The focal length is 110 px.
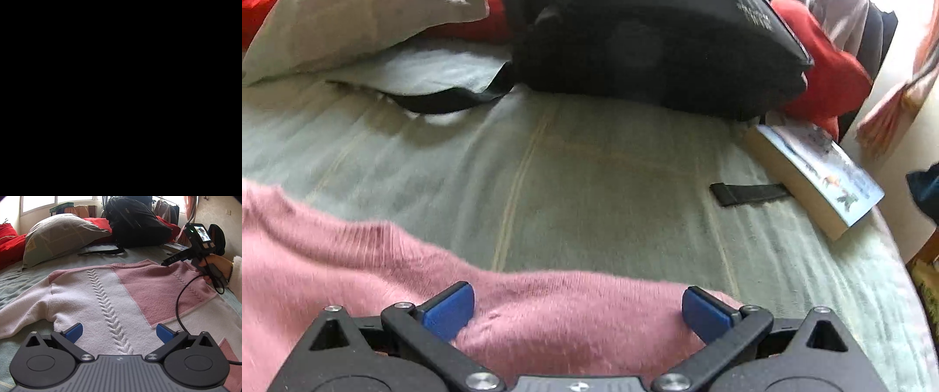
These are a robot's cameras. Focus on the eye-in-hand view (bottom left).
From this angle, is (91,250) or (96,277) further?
(91,250)

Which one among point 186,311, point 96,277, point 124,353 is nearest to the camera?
point 124,353

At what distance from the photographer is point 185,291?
250mm

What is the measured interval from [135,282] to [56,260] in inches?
13.60

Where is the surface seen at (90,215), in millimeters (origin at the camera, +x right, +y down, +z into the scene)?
(-449, -1243, 1324)

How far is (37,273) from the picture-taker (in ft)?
1.045

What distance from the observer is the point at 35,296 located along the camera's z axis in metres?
0.195

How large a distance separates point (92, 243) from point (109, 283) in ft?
1.345

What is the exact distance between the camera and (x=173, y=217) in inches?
56.03

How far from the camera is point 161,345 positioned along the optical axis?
145 millimetres

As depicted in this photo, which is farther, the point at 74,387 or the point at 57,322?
the point at 57,322

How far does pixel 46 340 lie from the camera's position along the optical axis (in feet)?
0.255

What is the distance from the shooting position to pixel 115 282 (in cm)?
25.5

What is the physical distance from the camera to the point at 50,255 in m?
0.392

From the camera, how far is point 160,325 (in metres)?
0.129

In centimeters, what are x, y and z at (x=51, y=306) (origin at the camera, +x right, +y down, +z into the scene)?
(-12.0, 1.6, 17.4)

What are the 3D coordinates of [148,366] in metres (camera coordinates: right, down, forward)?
(0.015, 0.038, 0.051)

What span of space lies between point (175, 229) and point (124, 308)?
0.942m

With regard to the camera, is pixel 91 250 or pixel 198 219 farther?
pixel 198 219

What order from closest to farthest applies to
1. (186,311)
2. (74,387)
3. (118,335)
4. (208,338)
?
(74,387), (208,338), (118,335), (186,311)

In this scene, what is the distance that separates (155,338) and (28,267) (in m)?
0.529

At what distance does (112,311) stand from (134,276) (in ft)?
0.408

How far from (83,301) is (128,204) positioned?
0.598 metres
